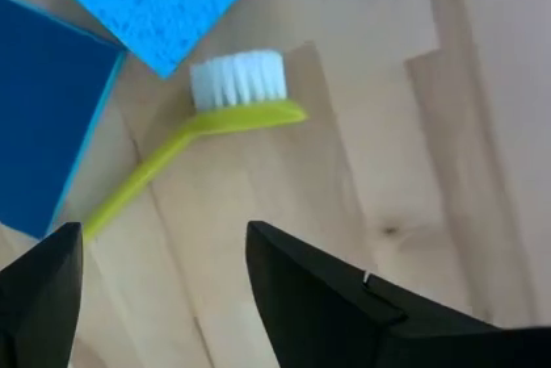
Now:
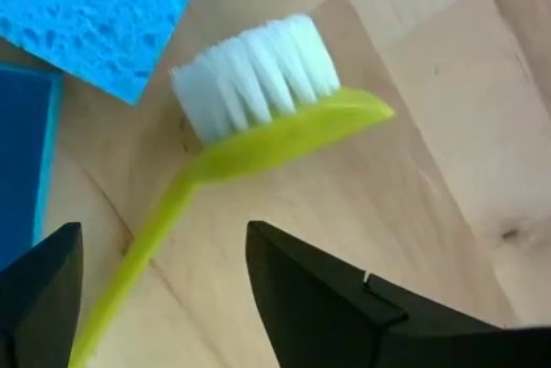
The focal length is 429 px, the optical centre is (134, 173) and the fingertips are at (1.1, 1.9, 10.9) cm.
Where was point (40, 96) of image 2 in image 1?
[108, 62]
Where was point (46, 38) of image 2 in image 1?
[123, 27]
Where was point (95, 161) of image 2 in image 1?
[131, 110]
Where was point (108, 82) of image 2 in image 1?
[152, 62]
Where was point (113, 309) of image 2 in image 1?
[113, 211]
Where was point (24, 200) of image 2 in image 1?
[78, 129]
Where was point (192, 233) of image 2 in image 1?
[179, 172]
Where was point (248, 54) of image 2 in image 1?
[232, 65]
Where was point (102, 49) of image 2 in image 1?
[154, 42]
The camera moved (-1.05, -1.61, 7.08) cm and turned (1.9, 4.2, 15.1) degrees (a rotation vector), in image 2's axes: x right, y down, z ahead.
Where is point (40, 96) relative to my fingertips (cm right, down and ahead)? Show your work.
Match in image 1: (108, 62)
Lens distortion: small, but the shift is too small to rely on once the turn is undone
Estimated depth ≈ 11.5 cm
Right of the camera = (x − centre x) × depth ÷ focal length = (40 − 134) × 11.5 ÷ 429 = -2.5 cm
Down from the camera = (y − centre y) × depth ÷ focal length = (96 − 173) × 11.5 ÷ 429 = -2.1 cm
From the fingertips = (right, down, depth) − fingertips = (-2.5, -2.1, 11.5) − (1.1, 1.9, 10.9) = (-3.6, -4.0, 0.6) cm
Would closing now pinch that exact spot? no
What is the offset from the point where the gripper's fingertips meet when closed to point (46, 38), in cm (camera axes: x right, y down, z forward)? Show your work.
Match in image 1: (123, 27)
Lens distortion: small, but the shift is too small to rely on once the turn is undone
Estimated depth ≈ 10.6 cm
Right of the camera = (x − centre x) × depth ÷ focal length = (46 − 134) × 10.6 ÷ 429 = -2.2 cm
Down from the camera = (y − centre y) × depth ÷ focal length = (38 − 173) × 10.6 ÷ 429 = -3.3 cm
From the fingertips = (right, down, depth) − fingertips = (-2.2, -3.3, 10.6) − (1.1, 1.9, 10.9) = (-3.3, -5.2, -0.3) cm
Would closing now pinch that exact spot? no
